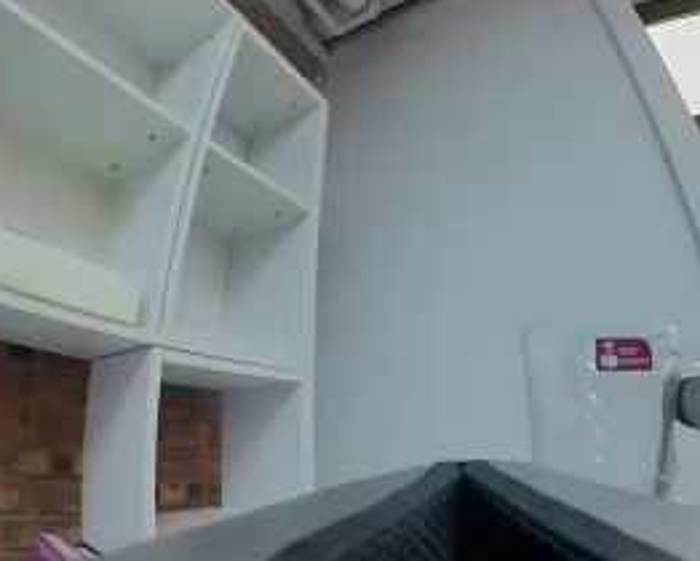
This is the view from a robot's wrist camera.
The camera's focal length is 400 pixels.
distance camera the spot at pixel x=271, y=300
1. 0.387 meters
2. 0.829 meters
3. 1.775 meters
2.
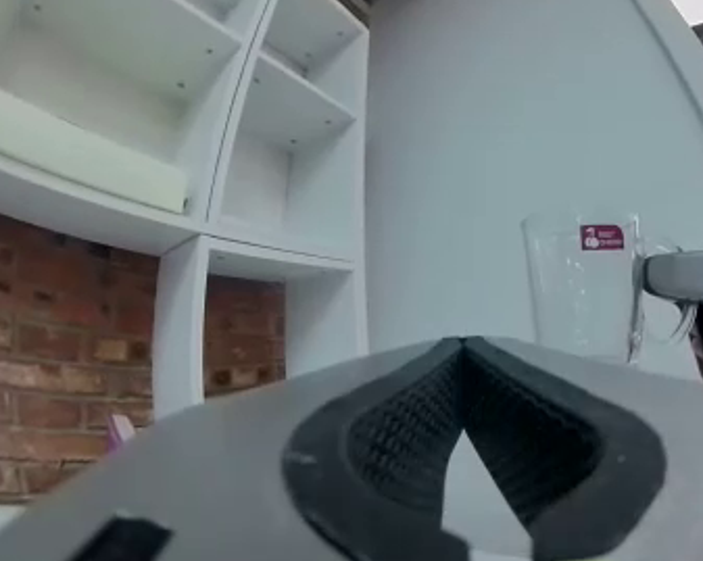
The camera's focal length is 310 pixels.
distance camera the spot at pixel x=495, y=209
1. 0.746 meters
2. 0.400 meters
1.
